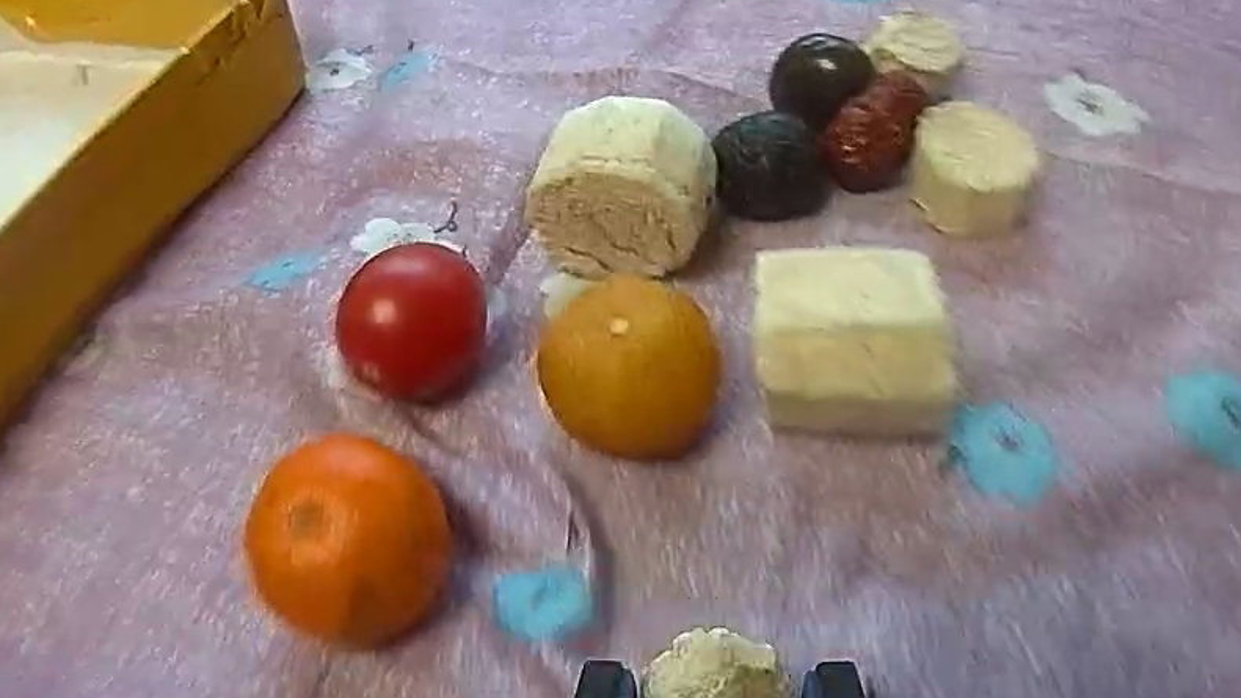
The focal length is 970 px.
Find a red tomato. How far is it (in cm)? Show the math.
Location: (414, 311)
Edges: (410, 243), (410, 399)
Span in pixels = 399 − 243 = 156 px
Real span ≈ 3.0 cm
Depth = focal length × real span ÷ span in pixels = 970 × 3.0 ÷ 156 = 18.7 cm
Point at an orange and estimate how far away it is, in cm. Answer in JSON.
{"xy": [344, 530], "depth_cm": 14.4}
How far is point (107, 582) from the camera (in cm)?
16.9
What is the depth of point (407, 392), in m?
0.178
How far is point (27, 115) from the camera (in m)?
0.281
